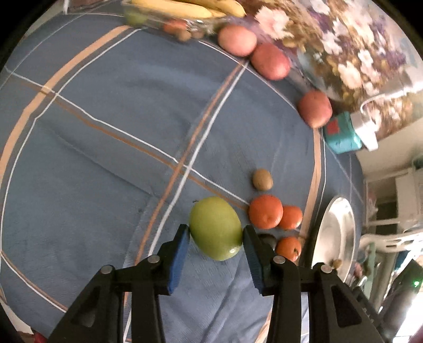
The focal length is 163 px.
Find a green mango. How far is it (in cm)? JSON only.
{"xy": [215, 227], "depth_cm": 11.0}
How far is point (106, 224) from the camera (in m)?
0.123
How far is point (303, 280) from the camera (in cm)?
6.2
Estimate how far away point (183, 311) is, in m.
0.135
